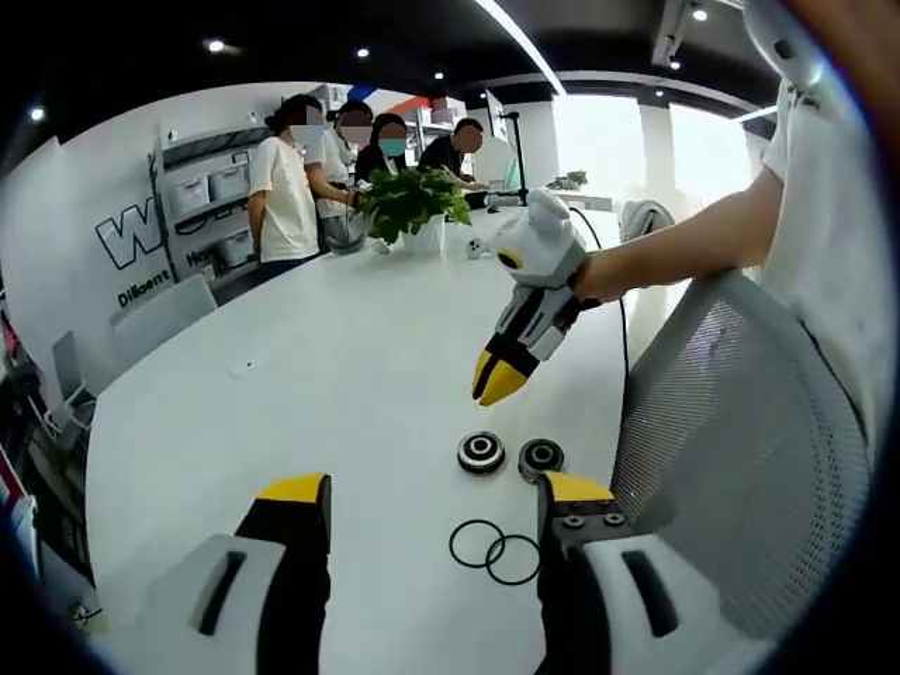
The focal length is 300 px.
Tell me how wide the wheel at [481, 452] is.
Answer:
4 cm
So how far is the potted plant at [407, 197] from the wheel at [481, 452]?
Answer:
77 cm
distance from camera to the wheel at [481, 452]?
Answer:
26 cm
